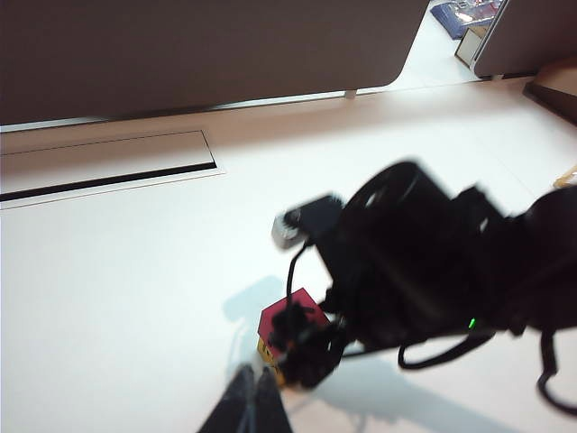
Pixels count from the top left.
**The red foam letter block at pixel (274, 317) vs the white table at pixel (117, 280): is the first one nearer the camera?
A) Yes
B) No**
A

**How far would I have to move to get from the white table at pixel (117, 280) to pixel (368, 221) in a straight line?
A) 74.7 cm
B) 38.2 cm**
B

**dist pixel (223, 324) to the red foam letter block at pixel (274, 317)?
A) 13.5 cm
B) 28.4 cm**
A

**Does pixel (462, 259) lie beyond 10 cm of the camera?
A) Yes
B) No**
A

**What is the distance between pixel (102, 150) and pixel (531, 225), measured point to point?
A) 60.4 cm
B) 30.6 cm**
A

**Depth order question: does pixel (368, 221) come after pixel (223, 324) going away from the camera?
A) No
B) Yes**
A

